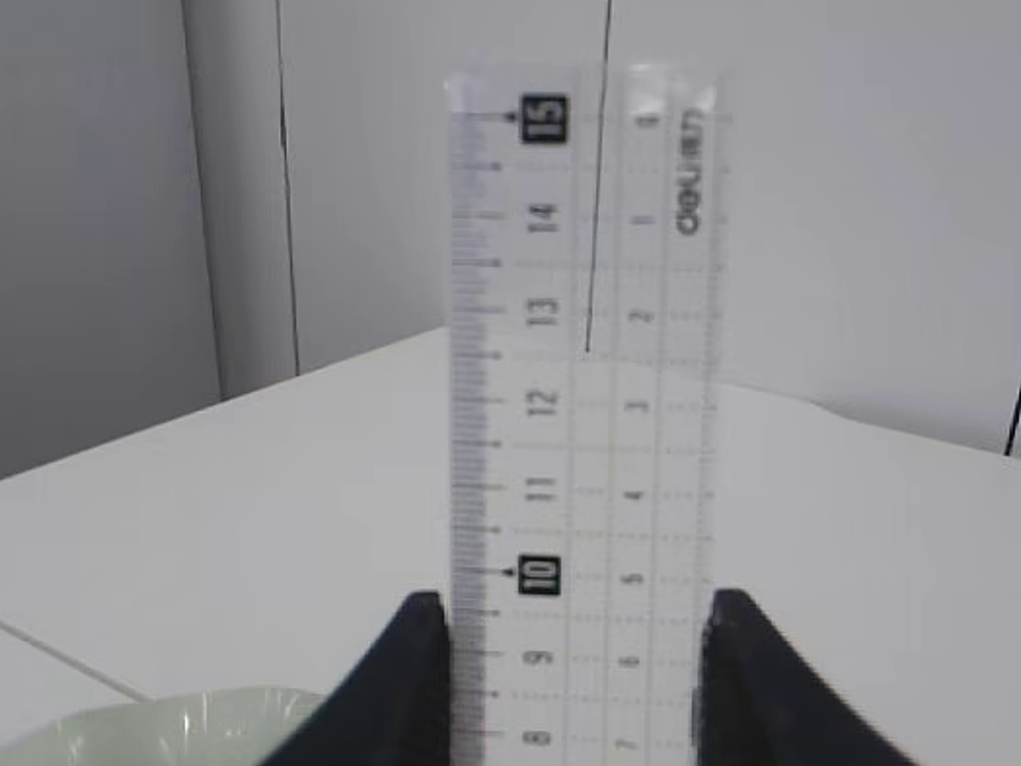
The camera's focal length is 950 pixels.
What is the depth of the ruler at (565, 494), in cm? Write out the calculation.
Real size ≈ 2.9 cm
Opposite edges: (450, 495), (709, 493)
Size in the image = √((709 − 450)² + (495 − 493)²) = 259 px
Distance from the camera = focal length × real size ÷ size in the image = 950 × 2.9 ÷ 259 = 10.6 cm
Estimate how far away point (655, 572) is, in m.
0.109
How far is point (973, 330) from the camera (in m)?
0.767
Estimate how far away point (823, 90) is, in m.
0.775
